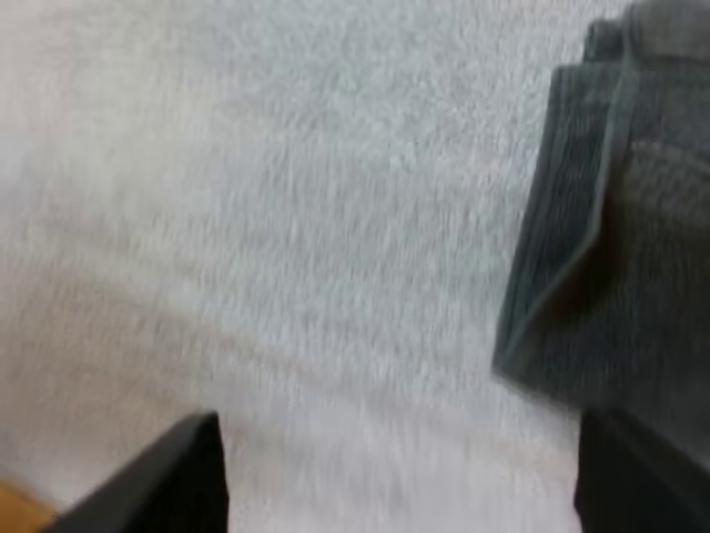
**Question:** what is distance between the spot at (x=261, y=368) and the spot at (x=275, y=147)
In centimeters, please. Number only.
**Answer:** 11.2

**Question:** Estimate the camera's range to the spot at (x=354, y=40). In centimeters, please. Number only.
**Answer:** 30.1

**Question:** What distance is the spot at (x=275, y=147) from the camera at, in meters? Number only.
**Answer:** 0.329

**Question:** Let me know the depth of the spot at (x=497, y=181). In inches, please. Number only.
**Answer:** 10.7

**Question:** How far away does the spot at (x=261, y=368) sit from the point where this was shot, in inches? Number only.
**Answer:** 13.6

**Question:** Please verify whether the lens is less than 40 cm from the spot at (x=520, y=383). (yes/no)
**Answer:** yes

